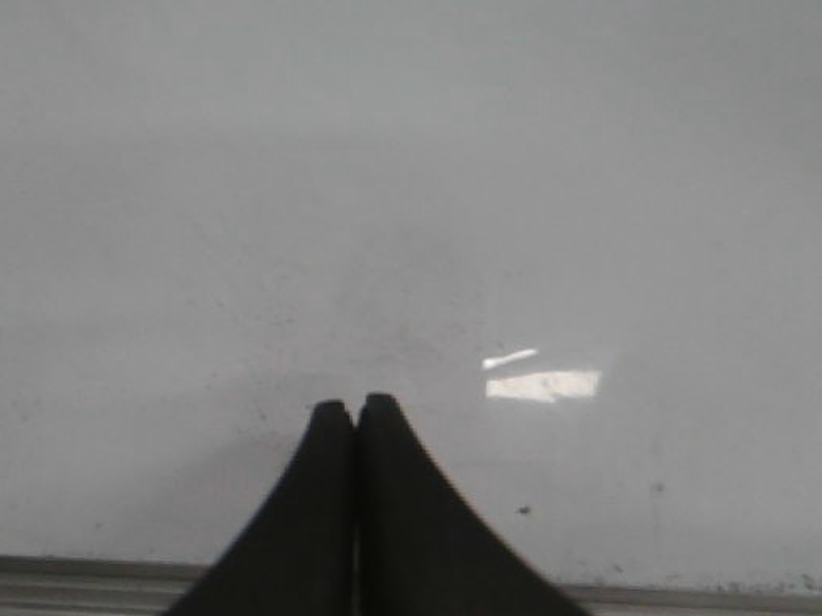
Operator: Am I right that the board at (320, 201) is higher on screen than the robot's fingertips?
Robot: Yes.
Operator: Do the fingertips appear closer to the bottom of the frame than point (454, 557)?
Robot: No.
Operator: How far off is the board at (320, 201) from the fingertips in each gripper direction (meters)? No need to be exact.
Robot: 0.01 m left, 0.03 m up and 0.04 m forward in the hand's frame.
